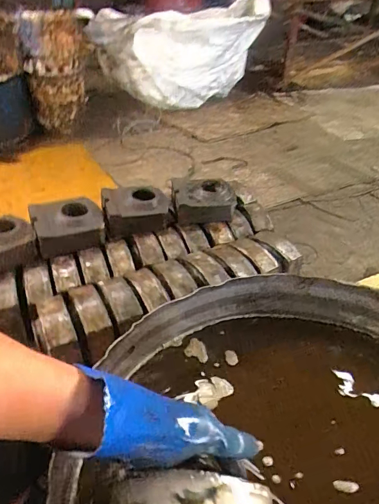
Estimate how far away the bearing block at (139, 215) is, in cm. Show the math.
Edge pixels: (102, 206), (169, 206)
Physical size ≈ 20.0 cm
Apparent size = 169 - 102 = 67 px
Focal length ≈ 400 px
Depth = focal length * physical size / apparent size = 400 * 20.0 / 67 = 119.4 cm
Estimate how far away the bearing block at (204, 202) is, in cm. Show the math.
Edge pixels: (172, 202), (237, 202)
Physical size ≈ 19.8 cm
Apparent size = 237 - 172 = 65 px
Depth = focal length * physical size / apparent size = 400 * 19.8 / 65 = 121.8 cm
